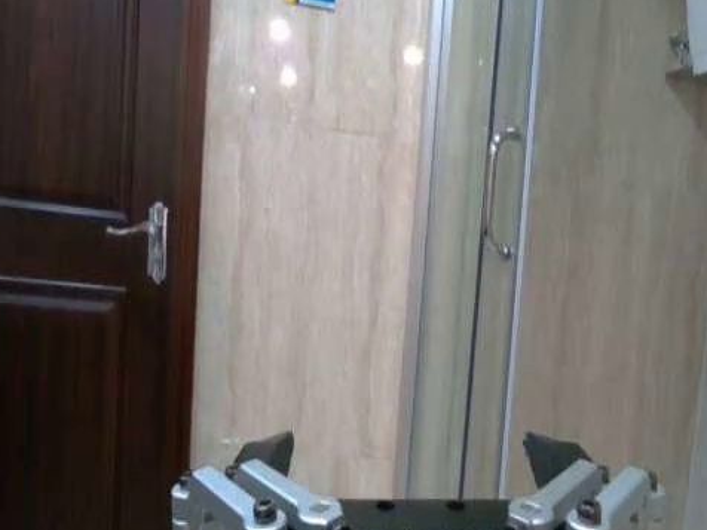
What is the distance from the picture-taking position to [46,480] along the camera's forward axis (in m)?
1.235

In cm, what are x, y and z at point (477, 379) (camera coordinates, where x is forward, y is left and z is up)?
(83.4, -21.9, -15.1)

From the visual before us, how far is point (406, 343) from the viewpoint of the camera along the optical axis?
121.9cm

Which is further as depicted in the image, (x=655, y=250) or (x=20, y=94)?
(x=20, y=94)

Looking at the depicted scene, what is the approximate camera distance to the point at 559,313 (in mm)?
1008

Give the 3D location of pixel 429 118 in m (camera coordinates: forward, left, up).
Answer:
(1.183, -0.188, 0.271)

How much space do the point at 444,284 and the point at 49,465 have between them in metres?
1.044

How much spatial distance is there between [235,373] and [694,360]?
3.471ft

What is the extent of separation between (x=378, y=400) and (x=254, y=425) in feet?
1.007

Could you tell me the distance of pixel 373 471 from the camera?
122.5 cm

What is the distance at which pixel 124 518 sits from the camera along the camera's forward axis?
4.132 ft

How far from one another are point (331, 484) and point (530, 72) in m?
0.862

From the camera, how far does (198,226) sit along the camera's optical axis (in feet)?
3.700

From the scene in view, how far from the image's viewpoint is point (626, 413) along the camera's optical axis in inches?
41.54

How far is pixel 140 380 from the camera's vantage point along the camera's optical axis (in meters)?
1.243

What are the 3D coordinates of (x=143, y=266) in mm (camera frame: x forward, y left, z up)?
(1228, 520, -3)

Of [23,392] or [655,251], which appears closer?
[655,251]

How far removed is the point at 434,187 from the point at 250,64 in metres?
0.487

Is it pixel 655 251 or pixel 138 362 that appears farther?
pixel 138 362

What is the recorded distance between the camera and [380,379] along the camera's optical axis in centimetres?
121.8

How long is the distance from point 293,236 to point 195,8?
1.428 ft
